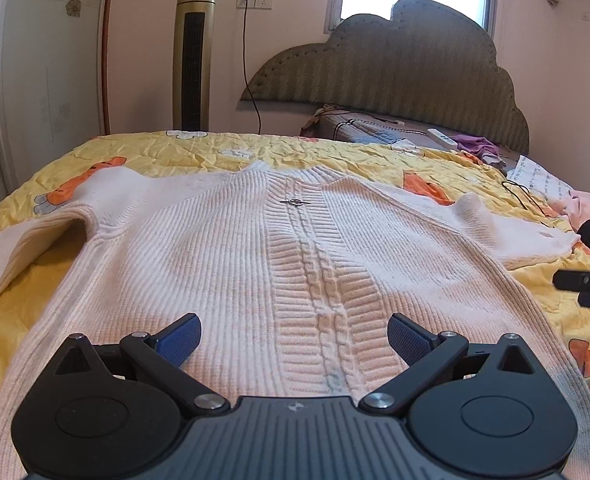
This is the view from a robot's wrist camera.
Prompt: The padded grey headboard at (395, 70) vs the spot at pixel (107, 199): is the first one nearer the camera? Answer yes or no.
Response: No

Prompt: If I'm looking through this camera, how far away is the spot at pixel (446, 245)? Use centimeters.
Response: 31.5 centimeters

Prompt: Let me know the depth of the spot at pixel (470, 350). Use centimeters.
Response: 8.3 centimeters

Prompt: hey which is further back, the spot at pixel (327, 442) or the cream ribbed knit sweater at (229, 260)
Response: The cream ribbed knit sweater at (229, 260)

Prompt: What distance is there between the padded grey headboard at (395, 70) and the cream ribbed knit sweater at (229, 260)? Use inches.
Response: 56.7 inches

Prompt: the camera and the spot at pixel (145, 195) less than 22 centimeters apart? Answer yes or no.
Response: No

